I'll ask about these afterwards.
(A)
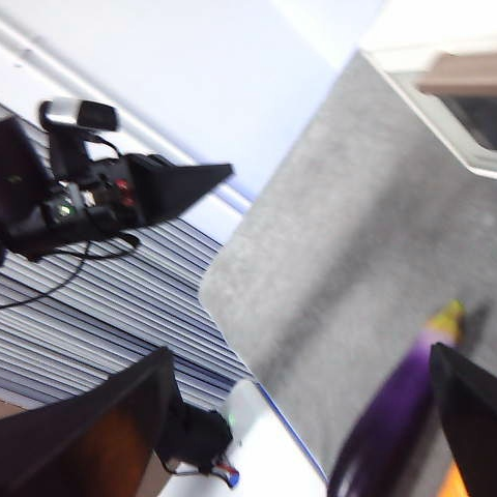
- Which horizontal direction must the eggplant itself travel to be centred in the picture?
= left
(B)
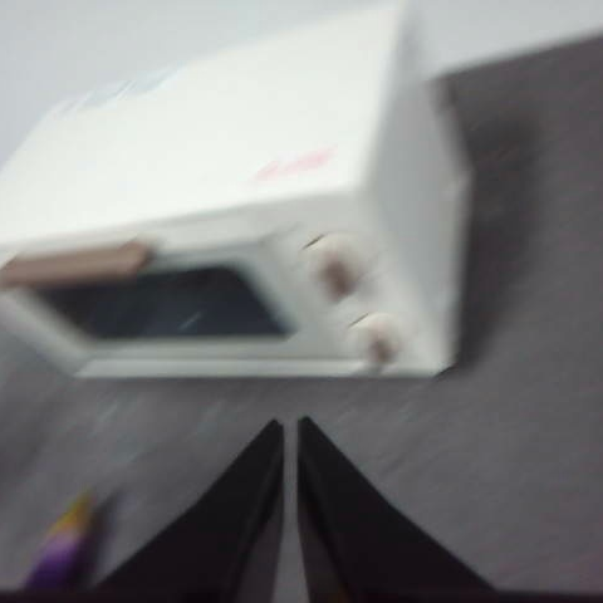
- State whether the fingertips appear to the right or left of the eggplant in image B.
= right
